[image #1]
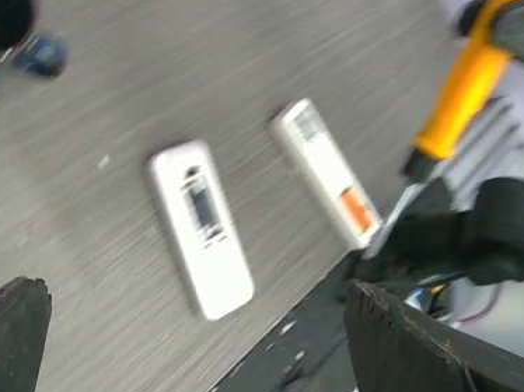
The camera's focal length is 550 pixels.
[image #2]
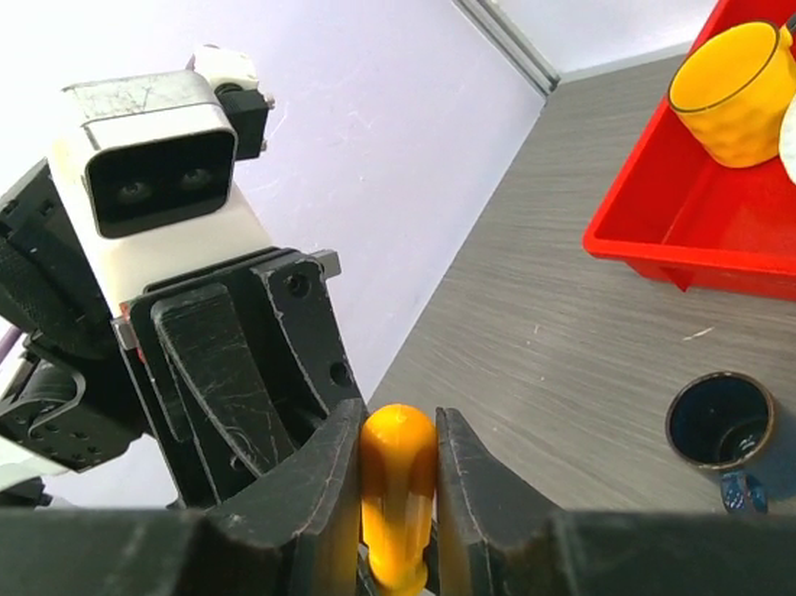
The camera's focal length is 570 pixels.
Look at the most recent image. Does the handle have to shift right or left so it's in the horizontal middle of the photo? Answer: Left
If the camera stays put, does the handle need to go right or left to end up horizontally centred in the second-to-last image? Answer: Right
